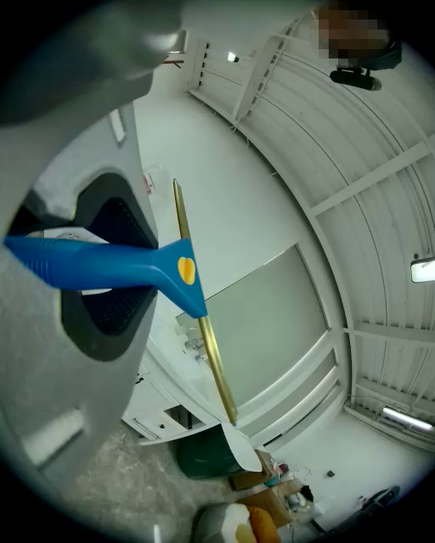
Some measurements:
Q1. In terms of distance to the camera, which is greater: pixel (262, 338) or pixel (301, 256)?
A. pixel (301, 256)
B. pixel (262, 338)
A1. A

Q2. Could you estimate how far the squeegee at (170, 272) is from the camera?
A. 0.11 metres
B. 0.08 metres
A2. A

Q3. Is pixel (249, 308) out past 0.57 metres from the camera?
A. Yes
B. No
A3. A

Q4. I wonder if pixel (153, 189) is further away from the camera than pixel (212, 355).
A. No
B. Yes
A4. B

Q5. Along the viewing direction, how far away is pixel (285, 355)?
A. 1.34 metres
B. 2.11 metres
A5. A

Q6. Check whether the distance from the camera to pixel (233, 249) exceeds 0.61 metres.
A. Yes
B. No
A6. A

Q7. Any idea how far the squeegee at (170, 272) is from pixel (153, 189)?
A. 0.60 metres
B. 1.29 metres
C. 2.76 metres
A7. B

